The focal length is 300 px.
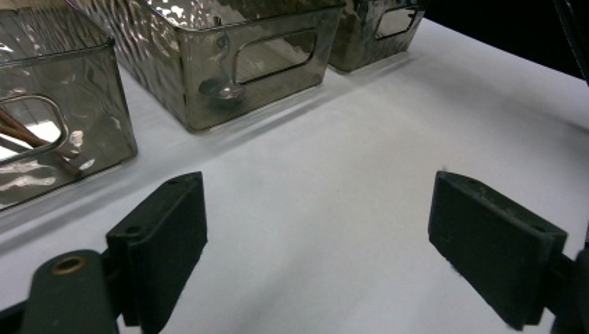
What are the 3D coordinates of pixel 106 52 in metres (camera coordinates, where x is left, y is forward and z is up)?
(0.091, 0.144, 0.055)

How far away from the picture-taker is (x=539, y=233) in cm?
6.3

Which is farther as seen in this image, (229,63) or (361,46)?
(361,46)

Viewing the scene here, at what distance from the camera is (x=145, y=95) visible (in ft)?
0.802

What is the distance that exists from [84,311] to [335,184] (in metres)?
0.175

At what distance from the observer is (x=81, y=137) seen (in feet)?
0.522

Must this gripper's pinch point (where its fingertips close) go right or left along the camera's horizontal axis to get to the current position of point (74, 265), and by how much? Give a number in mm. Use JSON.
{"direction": "left", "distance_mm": 53}

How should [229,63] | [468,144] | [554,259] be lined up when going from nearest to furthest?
[554,259] < [229,63] < [468,144]

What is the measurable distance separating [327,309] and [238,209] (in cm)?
7.5

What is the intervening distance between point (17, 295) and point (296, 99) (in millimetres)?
225

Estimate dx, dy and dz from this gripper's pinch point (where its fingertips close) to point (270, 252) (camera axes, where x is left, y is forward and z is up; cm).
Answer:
(2.3, 5.3, -4.0)

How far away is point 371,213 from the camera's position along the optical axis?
19.8 cm

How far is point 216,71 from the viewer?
196mm

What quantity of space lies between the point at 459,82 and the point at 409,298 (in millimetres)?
302

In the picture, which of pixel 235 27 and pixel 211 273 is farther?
pixel 235 27

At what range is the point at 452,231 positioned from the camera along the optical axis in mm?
87

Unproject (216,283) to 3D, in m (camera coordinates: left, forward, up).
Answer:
(0.039, 0.150, -0.058)

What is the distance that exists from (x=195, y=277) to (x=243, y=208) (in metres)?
0.049

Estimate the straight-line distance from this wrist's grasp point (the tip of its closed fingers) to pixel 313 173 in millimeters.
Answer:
102

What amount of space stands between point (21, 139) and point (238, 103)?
13.5cm

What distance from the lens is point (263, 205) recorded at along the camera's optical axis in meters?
0.188

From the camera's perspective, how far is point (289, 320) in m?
0.143

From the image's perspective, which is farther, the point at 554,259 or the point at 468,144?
the point at 468,144

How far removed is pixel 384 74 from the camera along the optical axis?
0.347m

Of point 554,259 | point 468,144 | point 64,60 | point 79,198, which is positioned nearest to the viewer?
point 554,259

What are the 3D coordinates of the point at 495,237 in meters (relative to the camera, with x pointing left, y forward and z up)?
(-0.049, 0.073, -0.017)

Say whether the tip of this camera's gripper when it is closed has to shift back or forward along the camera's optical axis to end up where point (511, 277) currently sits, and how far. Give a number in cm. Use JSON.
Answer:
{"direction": "back", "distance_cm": 4.4}
